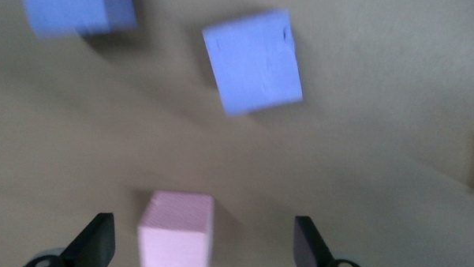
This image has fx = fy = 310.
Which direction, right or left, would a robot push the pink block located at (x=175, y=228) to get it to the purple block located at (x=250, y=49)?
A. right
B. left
A
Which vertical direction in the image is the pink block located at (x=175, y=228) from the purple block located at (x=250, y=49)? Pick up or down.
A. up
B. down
B
